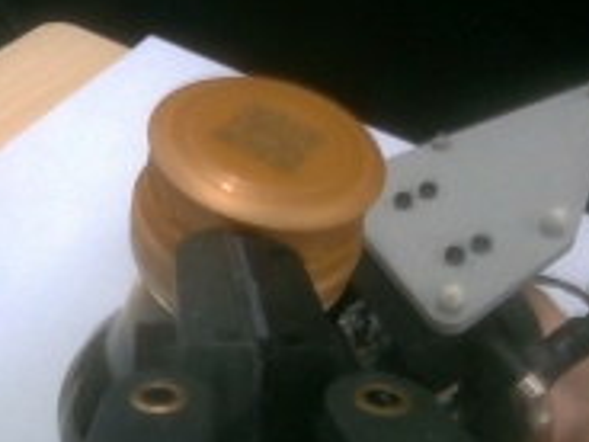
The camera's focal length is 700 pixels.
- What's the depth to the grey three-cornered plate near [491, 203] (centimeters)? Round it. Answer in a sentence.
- In this image, the depth of the grey three-cornered plate near [491, 203] is roughly 18 centimeters.
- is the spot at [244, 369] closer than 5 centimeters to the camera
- no
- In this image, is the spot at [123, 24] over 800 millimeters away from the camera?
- yes
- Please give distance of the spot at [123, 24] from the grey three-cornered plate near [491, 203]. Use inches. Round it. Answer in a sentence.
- Measured point to point, the spot at [123, 24] and the grey three-cornered plate near [491, 203] are 45 inches apart.
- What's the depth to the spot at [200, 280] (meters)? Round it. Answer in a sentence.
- The depth of the spot at [200, 280] is 0.09 meters.
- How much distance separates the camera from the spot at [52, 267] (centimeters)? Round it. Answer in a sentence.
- From the lens, the spot at [52, 267] is about 39 centimeters away.
